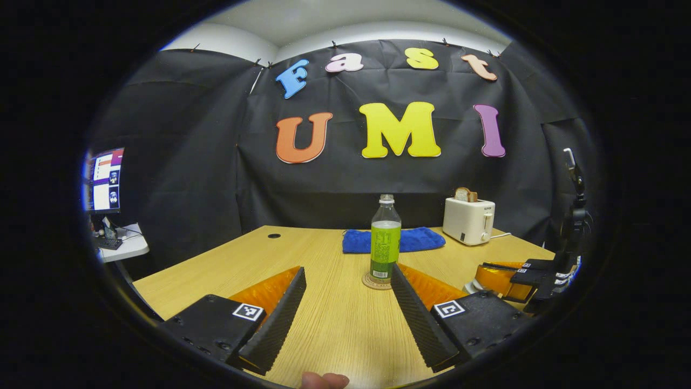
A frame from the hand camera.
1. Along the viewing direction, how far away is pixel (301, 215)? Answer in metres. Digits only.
0.750
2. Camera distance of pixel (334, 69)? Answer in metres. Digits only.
0.711
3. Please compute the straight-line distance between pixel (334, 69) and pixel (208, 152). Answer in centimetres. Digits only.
85.1
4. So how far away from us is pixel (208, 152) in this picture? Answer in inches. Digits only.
25.5
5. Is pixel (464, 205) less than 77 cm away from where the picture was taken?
Yes
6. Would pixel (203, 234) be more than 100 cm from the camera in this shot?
No
